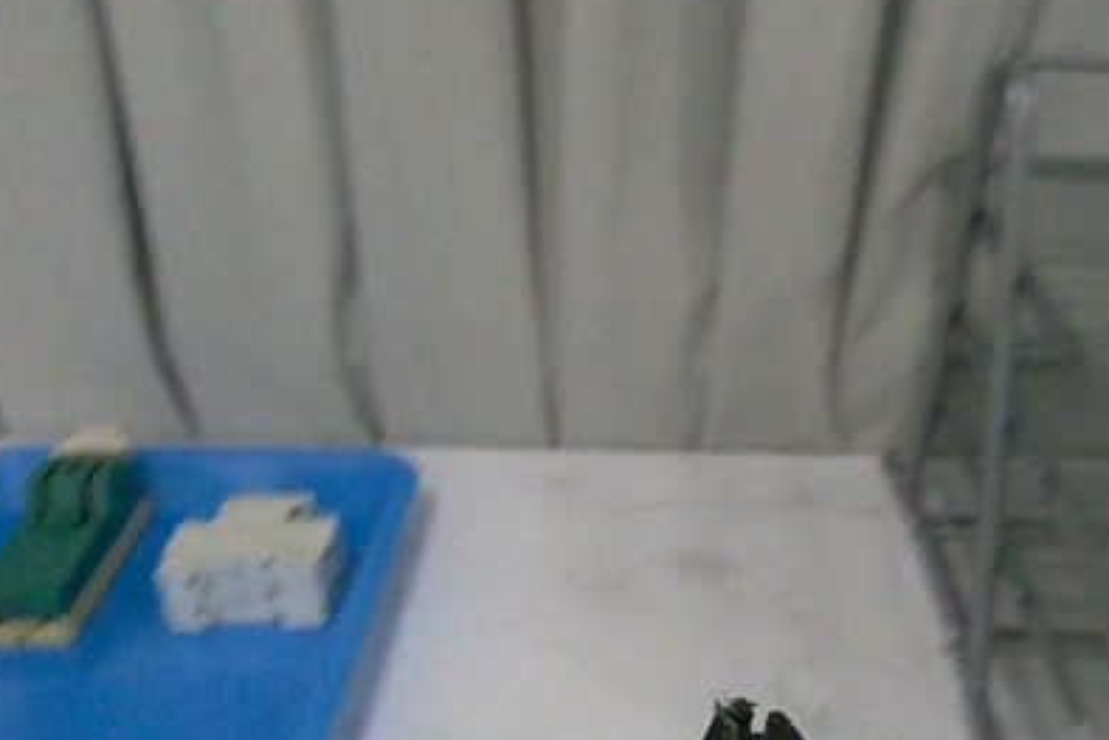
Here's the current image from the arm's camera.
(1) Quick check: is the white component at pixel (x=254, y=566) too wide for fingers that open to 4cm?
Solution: yes
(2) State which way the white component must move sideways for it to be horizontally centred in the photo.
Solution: right
